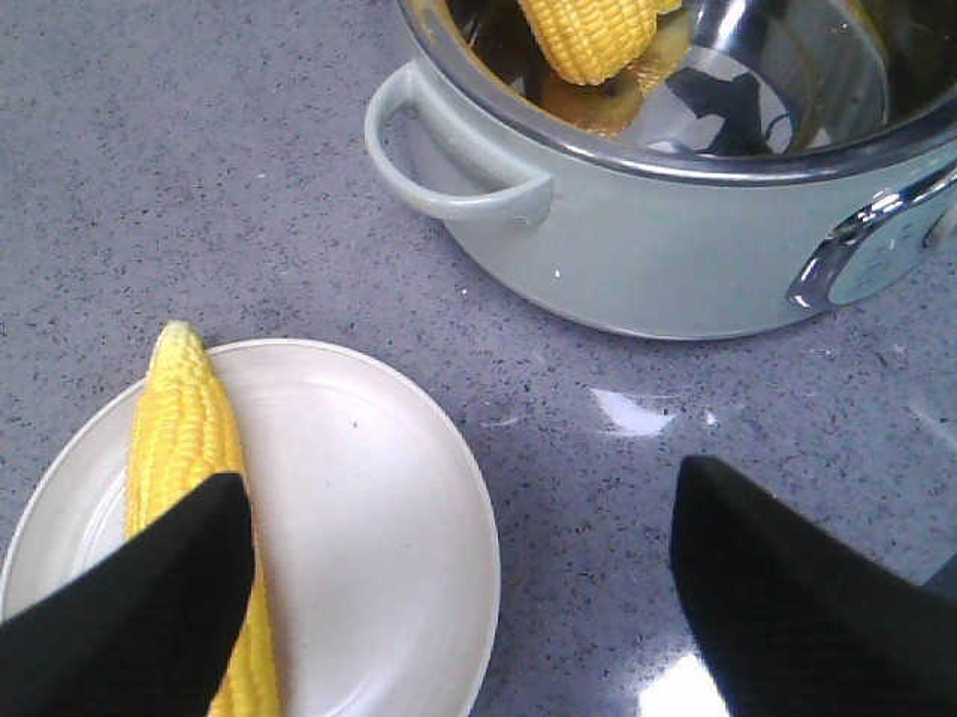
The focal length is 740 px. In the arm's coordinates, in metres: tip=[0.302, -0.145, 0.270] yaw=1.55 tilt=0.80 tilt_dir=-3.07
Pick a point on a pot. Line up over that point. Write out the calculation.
Pot: pixel (652, 230)
Spot straight below the gripper: (490, 594)
Error right in the picture ~ 0.058 m
Error up in the picture ~ 0.110 m
Picture right, in the arm's axes = (cos(yaw), sin(yaw)) = (cos(1.55), sin(1.55)) = (0.021, 1.000)
Picture up, in the arm's axes = (-sin(yaw), cos(yaw)) = (-1.000, 0.021)
Move = error right * picture right + error up * picture up = 0.058 * (0.021, 1.000) + 0.110 * (-1.000, 0.021) = (-0.109, 0.060) m
Target = tip + move = (0.302, -0.145) + (-0.109, 0.060) = (0.193, -0.085) m
Length of the move = sqrt((-0.109)**2 + 0.060**2) = 0.124 m
Lined up before moving (within 0.02 m)? 0.124 >= 0.02, so no
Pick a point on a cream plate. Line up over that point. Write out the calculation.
Cream plate: pixel (374, 508)
Spot straight below the gripper: (490, 594)
Error right in the picture ~ -0.050 m
Error up in the picture ~ 0.036 m
Picture right, in the arm's axes = (cos(yaw), sin(yaw)) = (cos(1.55), sin(1.55)) = (0.021, 1.000)
Picture up, in the arm's axes = (-sin(yaw), cos(yaw)) = (-1.000, 0.021)
Move = error right * picture right + error up * picture up = -0.050 * (0.021, 1.000) + 0.036 * (-1.000, 0.021) = (-0.037, -0.049) m
Target = tip + move = (0.302, -0.145) + (-0.037, -0.049) = (0.265, -0.194) m
Length of the move = sqrt((-0.037)**2 + (-0.049)**2) = 0.061 m
Lined up before moving (within 0.02 m)? 0.061 >= 0.02, so no
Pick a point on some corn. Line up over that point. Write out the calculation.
Corn: pixel (184, 441)
Spot straight below the gripper: (490, 594)
Error right in the picture ~ -0.118 m
Error up in the picture ~ 0.055 m
Picture right, in the arm's axes = (cos(yaw), sin(yaw)) = (cos(1.55), sin(1.55)) = (0.021, 1.000)
Picture up, in the arm's axes = (-sin(yaw), cos(yaw)) = (-1.000, 0.021)
Move = error right * picture right + error up * picture up = -0.118 * (0.021, 1.000) + 0.055 * (-1.000, 0.021) = (-0.057, -0.117) m
Target = tip + move = (0.302, -0.145) + (-0.057, -0.117) = (0.245, -0.262) m
Length of the move = sqrt((-0.057)**2 + (-0.117)**2) = 0.130 m
Lined up before moving (within 0.02 m)? 0.130 >= 0.02, so no
